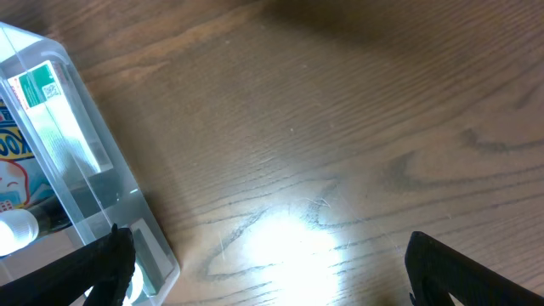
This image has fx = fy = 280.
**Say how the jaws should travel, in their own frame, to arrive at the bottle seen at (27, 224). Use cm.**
18.5 cm left, 6.6 cm down, 9.4 cm forward.

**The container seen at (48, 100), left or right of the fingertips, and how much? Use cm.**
21.9 cm left.

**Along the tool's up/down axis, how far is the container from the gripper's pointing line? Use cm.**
0.6 cm up.

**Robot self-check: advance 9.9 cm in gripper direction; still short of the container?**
Yes.

